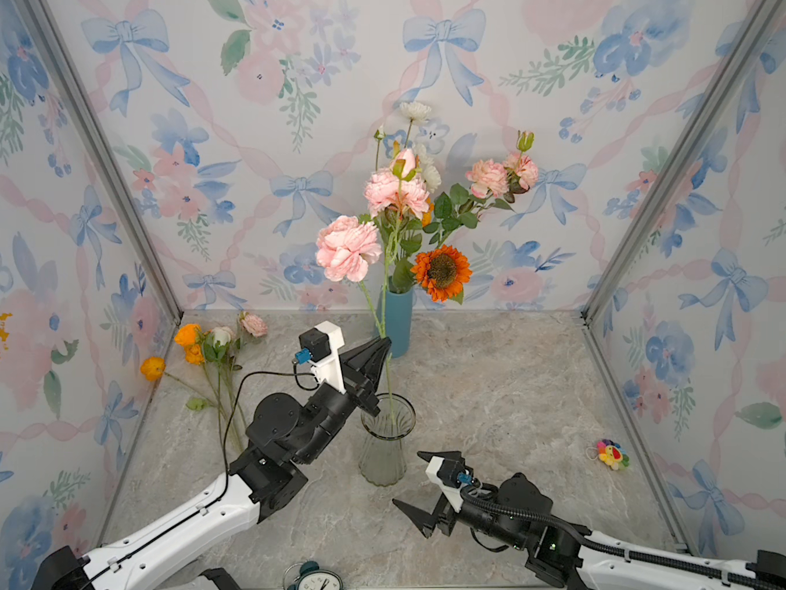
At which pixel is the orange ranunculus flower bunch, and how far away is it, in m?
(187, 336), 1.116 m
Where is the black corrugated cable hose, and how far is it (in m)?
(566, 526), 0.625 m
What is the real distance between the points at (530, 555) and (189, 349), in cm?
89.8
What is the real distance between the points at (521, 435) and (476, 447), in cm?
11.3
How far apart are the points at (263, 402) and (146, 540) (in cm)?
18.6
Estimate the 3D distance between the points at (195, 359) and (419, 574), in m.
0.709
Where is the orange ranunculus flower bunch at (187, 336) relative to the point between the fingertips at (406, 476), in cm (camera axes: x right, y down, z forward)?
-52.1, -26.0, 37.2
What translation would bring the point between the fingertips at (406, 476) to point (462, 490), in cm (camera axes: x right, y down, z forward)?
8.1, 0.4, -6.4
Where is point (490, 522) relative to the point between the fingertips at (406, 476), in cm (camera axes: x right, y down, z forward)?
11.8, 4.6, -8.7
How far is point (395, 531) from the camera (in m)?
0.860
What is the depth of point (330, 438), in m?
0.577
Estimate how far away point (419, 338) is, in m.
1.177
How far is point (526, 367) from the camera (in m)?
1.120
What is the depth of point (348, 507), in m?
0.889
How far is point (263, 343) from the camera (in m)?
1.169
